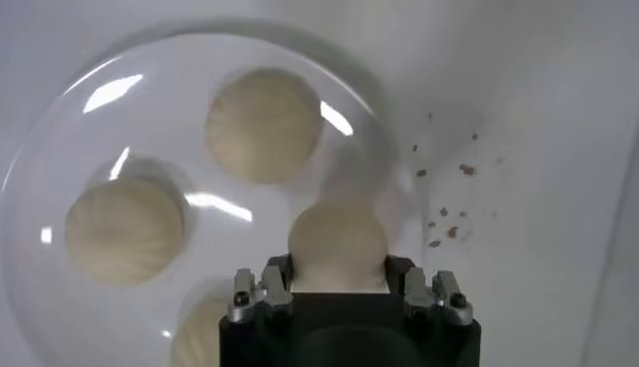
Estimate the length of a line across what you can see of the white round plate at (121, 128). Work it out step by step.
True size ≈ 19.7 cm
Edge pixels: (129, 51), (229, 287)
Size in pixels = √((229 − 129)² + (287 − 51)²) = 256 px
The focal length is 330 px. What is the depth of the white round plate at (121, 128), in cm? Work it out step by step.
Distance = focal length × true size / size in pixels = 330 × 19.7 / 256 = 25.4 cm
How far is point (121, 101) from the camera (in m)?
0.244
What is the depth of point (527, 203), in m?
0.305
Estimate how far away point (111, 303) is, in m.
0.273
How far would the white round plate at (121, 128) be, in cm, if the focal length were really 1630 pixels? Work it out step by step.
Distance = focal length × true size / size in pixels = 1630 × 19.7 / 256 = 125.4 cm
